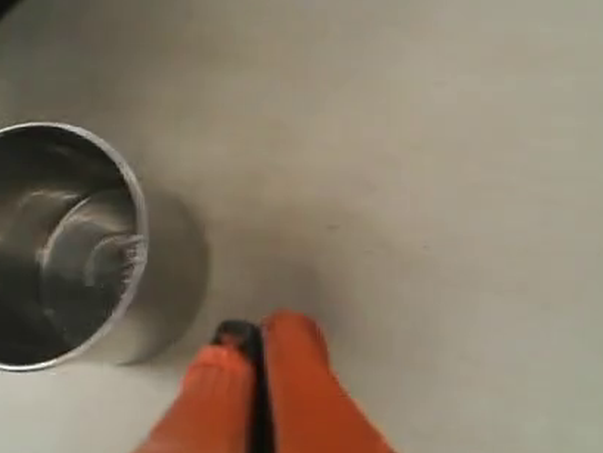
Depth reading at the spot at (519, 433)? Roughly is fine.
27 cm
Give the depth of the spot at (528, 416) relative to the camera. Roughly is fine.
27 cm
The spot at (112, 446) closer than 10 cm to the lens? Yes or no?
no
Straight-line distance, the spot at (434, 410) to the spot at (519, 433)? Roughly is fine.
3 cm
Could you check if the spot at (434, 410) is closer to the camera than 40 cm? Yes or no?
yes
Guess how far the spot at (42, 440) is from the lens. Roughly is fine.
30 cm
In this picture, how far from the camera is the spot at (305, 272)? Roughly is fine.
30 cm
